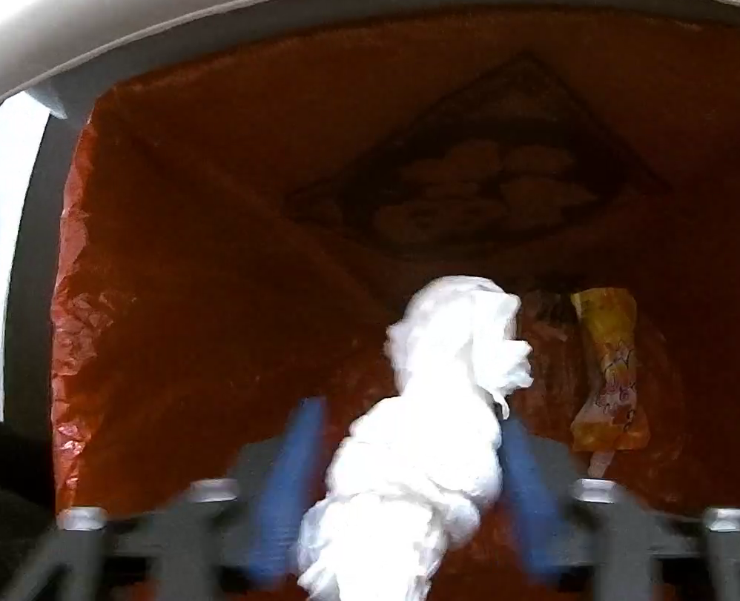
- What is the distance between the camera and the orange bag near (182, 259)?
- Close to 7.6 inches.
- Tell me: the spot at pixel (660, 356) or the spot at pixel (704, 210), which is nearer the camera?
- Should be the spot at pixel (704, 210).
